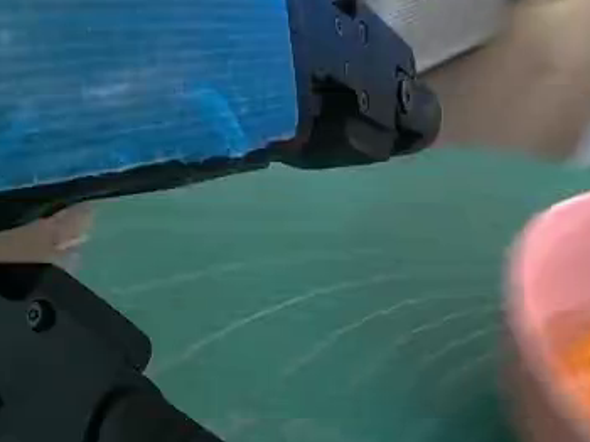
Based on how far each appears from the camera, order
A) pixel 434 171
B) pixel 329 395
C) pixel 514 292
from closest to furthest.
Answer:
pixel 514 292 < pixel 329 395 < pixel 434 171

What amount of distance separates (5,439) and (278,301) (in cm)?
30.3

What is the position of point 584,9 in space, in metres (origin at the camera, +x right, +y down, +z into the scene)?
(0.902, -0.658, 2.076)

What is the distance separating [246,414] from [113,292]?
0.105 meters

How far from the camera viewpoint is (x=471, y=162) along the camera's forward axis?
0.497 meters

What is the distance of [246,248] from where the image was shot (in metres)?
0.406

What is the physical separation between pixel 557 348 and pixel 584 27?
1.926m

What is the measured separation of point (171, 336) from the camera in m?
0.352

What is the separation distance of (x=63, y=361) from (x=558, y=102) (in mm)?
1753

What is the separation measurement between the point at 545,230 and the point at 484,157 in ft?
0.654

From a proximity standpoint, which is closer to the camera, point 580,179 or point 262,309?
point 262,309

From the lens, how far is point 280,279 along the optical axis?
1.282 feet

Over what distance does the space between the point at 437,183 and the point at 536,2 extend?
72.36 inches

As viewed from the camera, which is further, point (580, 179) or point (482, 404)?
point (580, 179)

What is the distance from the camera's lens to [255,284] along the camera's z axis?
386mm

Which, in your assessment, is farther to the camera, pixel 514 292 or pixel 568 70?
pixel 568 70

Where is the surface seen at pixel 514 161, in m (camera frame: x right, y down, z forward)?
(0.168, -0.045, 0.505)

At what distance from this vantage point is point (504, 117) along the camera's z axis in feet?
5.217

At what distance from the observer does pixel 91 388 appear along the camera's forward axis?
0.284 ft

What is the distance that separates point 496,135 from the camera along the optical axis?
1.535 metres

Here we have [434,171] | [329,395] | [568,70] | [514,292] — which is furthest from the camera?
[568,70]

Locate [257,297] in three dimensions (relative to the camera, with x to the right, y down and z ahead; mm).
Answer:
(-22, 44, 379)

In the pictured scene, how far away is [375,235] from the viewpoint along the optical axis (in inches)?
16.83
